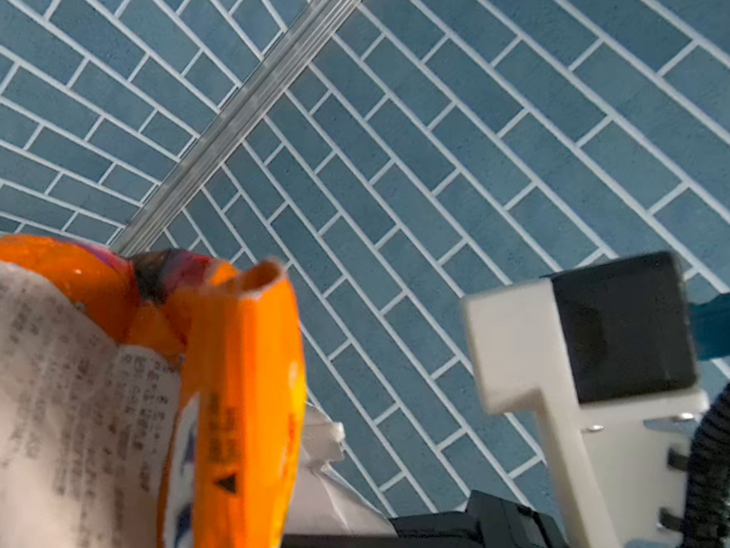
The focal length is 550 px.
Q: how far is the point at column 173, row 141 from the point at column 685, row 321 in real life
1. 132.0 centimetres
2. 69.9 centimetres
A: 2.
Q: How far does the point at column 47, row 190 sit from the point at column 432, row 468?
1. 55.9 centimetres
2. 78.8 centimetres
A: 1.
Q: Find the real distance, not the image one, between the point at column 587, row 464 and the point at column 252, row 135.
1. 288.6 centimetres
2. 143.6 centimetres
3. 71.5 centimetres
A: 3.
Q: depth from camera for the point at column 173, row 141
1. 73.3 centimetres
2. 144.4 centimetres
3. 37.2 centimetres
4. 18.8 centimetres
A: 1.
